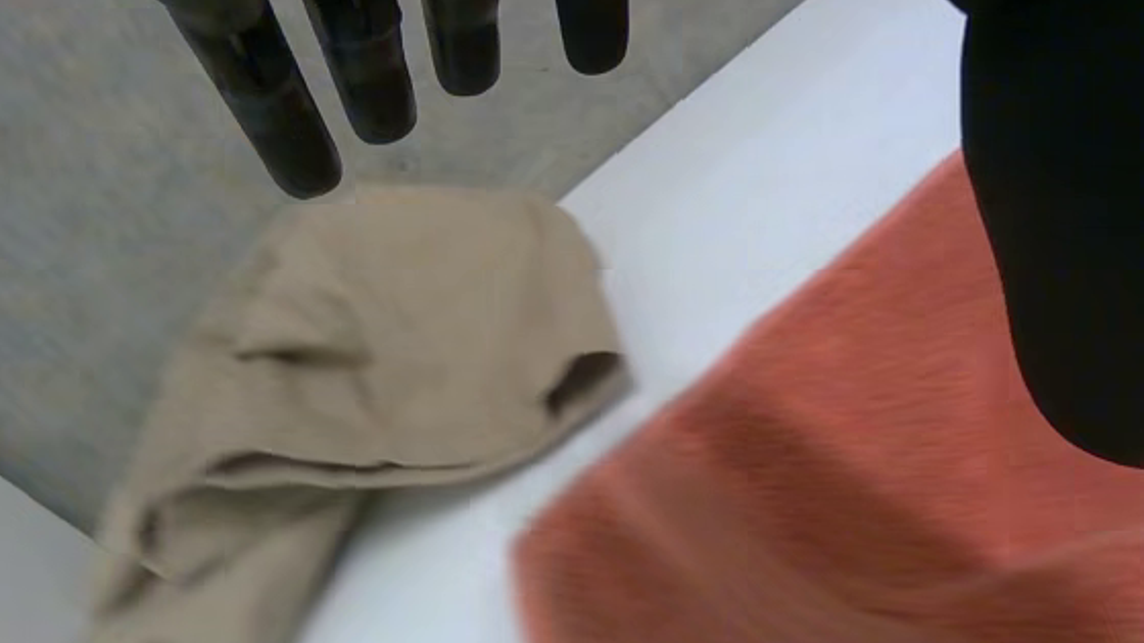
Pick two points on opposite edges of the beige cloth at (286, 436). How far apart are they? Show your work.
Physical size ≈ 28.8 cm
Edge pixels: (99, 584), (567, 214)
Size in pixels = sqrt((567 - 99)^2 + (584 - 214)^2) = 597 px
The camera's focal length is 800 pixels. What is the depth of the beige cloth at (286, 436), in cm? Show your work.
Distance from the camera = focal length * physical size / size in pixels = 800 * 28.8 / 597 = 38.6 cm
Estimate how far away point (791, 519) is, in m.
0.23
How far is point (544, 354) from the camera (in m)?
0.34
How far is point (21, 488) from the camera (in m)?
0.58
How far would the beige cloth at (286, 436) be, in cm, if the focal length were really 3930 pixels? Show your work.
Distance from the camera = focal length * physical size / size in pixels = 3930 * 28.8 / 597 = 189.6 cm
